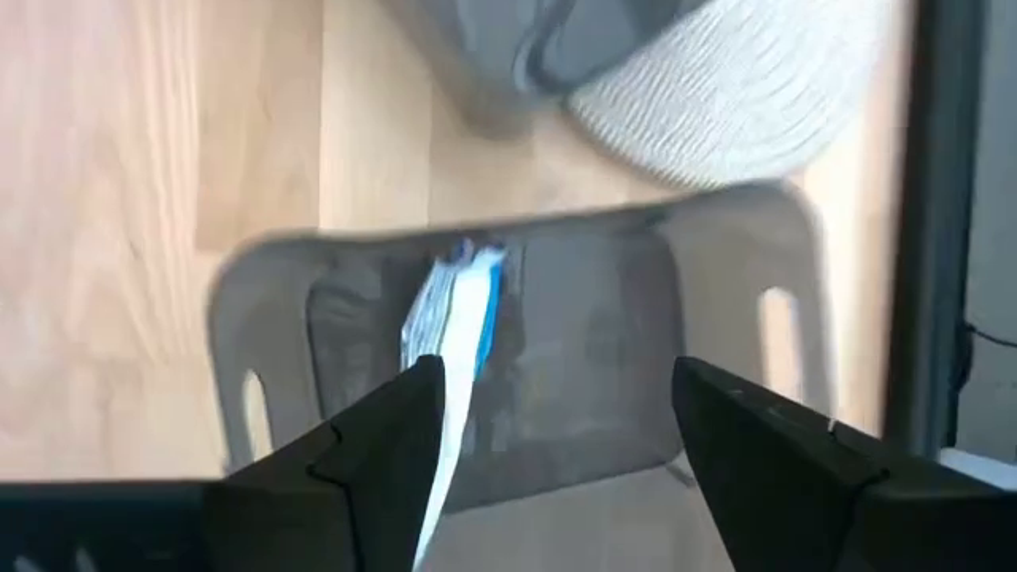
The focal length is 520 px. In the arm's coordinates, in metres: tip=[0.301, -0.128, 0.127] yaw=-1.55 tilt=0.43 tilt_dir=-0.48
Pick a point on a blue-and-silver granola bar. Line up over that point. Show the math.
Blue-and-silver granola bar: at (458, 318)
Where the gripper would land: (482, 338)
Gap right in the picture ≈ -0.010 m
Gap up in the picture ≈ 0.008 m
Picture right, in the arm's axes = (cos(yaw), sin(yaw)) = (cos(-1.55), sin(-1.55)) = (0.021, -1.000)
Picture up, in the arm's axes = (-sin(yaw), cos(yaw)) = (1.000, 0.021)
Move = gap right × picture right + gap up × picture up = -0.010 × (0.021, -1.000) + 0.008 × (1.000, 0.021) = (0.008, 0.010) m
Goal = tip + move = (0.301, -0.128) + (0.008, 0.010) = (0.309, -0.118) m
Distance to move = √(0.008² + 0.010²) = 0.013 m
Lined up already (within 0.02 m)? 0.013 < 0.02, so yes
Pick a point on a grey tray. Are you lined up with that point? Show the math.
Grey tray: at (717, 302)
Where the gripper would land: (482, 338)
Gap right in the picture ≈ 0.106 m
Gap up in the picture ≈ 0.015 m
Picture right, in the arm's axes = (cos(yaw), sin(yaw)) = (cos(-1.55), sin(-1.55)) = (0.021, -1.000)
Picture up, in the arm's axes = (-sin(yaw), cos(yaw)) = (1.000, 0.021)
Move = gap right × picture right + gap up × picture up = 0.106 × (0.021, -1.000) + 0.015 × (1.000, 0.021) = (0.017, -0.106) m
Goal = tip + move = (0.301, -0.128) + (0.017, -0.106) = (0.318, -0.234) m
Distance to move = √(0.017² + (-0.106)²) = 0.107 m
Lined up (within 0.02 m)? 0.107 ≥ 0.02, so no
